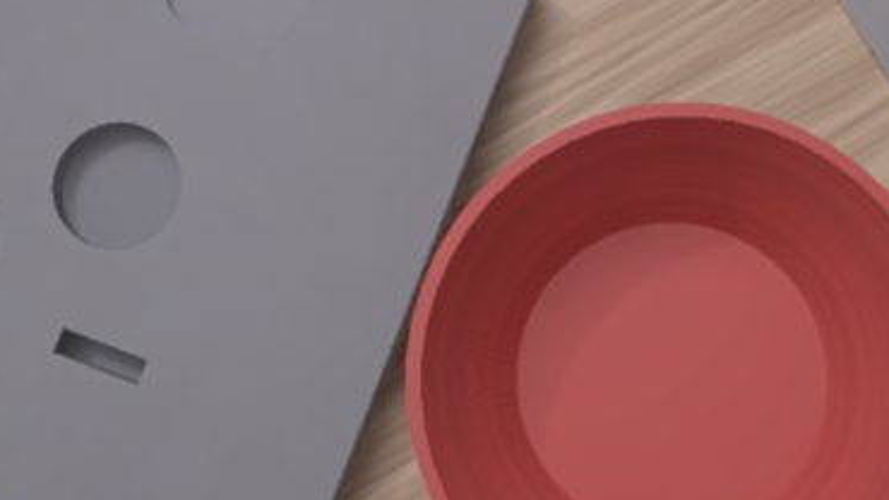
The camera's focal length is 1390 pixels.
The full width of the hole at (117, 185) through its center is 3.1 cm.
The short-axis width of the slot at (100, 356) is 0.6 cm.
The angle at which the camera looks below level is 83 degrees.
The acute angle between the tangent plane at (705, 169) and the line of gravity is 28 degrees.
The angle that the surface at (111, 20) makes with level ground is 0 degrees.
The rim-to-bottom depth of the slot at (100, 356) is 1.0 cm.
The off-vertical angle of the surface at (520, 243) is 28 degrees.
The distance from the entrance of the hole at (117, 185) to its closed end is 0.7 cm.
